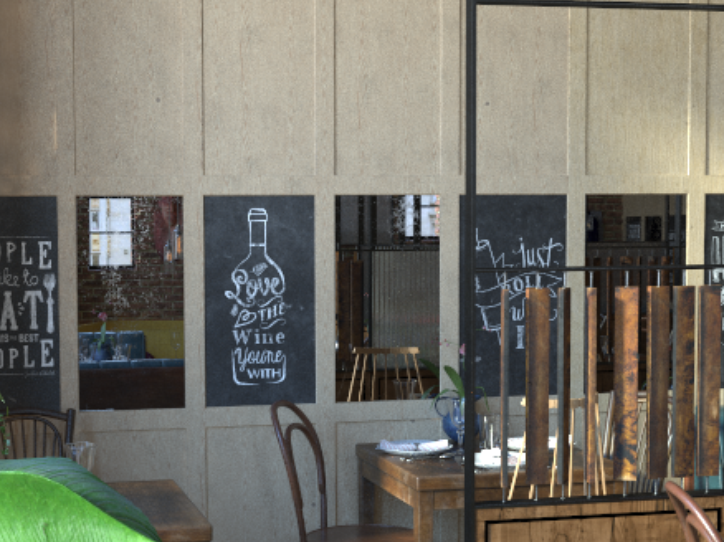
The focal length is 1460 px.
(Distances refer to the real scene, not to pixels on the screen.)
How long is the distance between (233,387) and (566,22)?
186 centimetres

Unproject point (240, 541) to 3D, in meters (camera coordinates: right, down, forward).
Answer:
(-0.45, 0.99, 5.30)

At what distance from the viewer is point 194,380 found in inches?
206

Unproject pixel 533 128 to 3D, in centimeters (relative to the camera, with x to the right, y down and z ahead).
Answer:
(64, -54, 556)

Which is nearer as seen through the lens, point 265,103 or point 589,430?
point 589,430

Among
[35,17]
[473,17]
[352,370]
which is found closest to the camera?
[473,17]

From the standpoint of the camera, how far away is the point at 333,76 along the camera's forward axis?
17.5ft

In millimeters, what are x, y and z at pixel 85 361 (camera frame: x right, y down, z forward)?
(-985, 320, 5130)

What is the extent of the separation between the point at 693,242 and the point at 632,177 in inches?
14.2

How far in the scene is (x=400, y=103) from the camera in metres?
5.42

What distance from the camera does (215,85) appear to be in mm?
5228

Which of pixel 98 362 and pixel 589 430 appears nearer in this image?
pixel 589 430

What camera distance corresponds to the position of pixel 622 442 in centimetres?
378

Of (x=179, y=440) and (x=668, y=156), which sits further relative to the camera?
(x=668, y=156)

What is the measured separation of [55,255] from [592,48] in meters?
2.17

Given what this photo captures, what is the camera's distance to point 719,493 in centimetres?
384

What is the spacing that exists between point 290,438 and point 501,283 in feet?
3.59

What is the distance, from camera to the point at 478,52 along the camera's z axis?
5.49 meters

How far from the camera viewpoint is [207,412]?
5.25 m

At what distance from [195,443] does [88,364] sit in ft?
1.59

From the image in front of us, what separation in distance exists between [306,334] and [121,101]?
1.08m

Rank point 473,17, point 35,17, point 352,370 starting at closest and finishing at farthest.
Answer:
point 473,17 → point 35,17 → point 352,370

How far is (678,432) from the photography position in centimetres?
382
